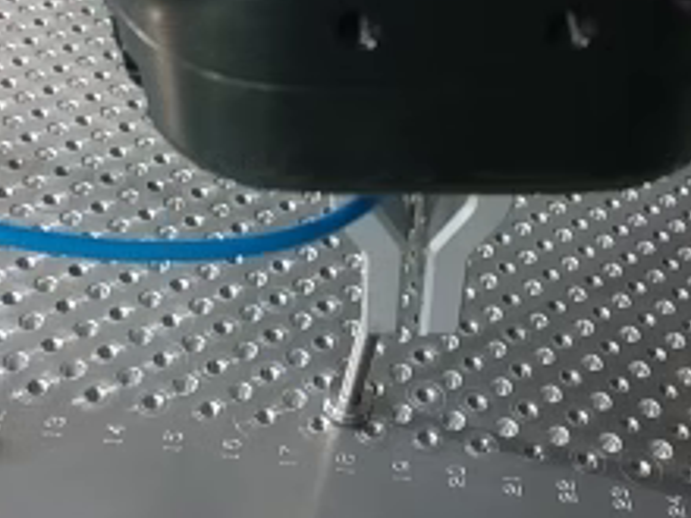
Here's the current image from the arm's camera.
distant one of point [73, 17], point [309, 459] - point [73, 17]
viewer distance to point [146, 406] - 33.8 cm
point [127, 312] distance from viewpoint - 36.9 cm
